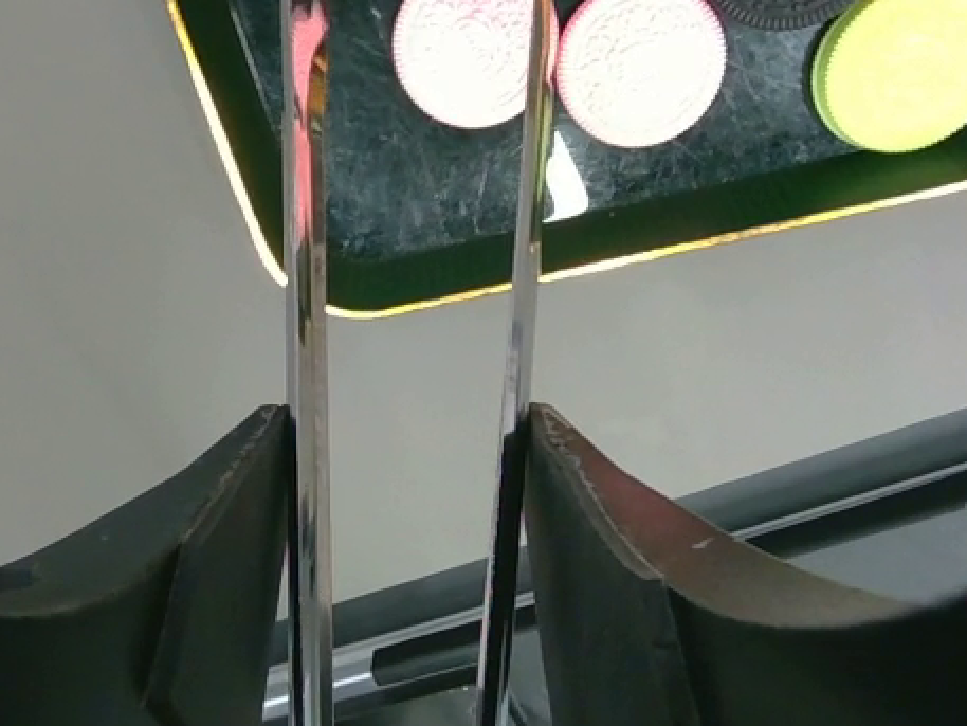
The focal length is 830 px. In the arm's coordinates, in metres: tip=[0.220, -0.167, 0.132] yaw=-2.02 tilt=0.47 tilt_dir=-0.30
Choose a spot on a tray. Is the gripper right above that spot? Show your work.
Tray: pixel (420, 189)
Spot straight below the gripper: (439, 228)
Offset right in the picture ~ -0.006 m
Offset up in the picture ~ 0.013 m
Picture right, in the arm's axes = (cos(yaw), sin(yaw)) = (cos(-2.02), sin(-2.02)) = (-0.434, -0.901)
Picture up, in the arm's axes = (-sin(yaw), cos(yaw)) = (0.901, -0.434)
Move = offset right * picture right + offset up * picture up = -0.006 * (-0.434, -0.901) + 0.013 * (0.901, -0.434) = (0.014, 0.000) m
Goal = tip + move = (0.220, -0.167) + (0.014, 0.000) = (0.234, -0.167) m
Distance to move = sqrt(0.014**2 + 0.000**2) = 0.014 m
Lined up (within 0.02 m)? 0.014 < 0.02, so yes
